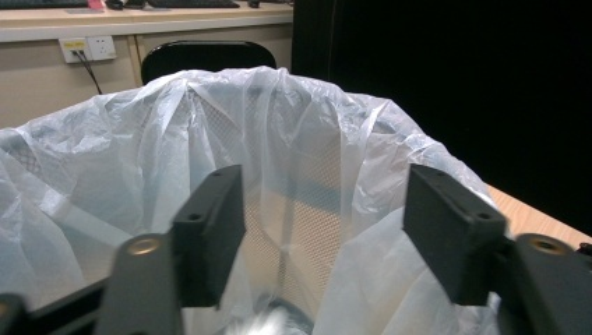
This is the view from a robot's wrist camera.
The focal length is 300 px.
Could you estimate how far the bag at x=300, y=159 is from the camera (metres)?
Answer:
Roughly 0.248m.
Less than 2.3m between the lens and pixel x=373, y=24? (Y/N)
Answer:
Y
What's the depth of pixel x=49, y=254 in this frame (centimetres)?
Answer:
About 17.2cm.
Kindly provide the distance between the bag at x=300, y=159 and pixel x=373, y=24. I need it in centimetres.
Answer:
It comes to 128.8cm.
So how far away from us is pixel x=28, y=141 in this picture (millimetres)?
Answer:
The camera is 164mm from pixel x=28, y=141.
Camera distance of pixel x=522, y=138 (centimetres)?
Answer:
The depth is 101.8cm.
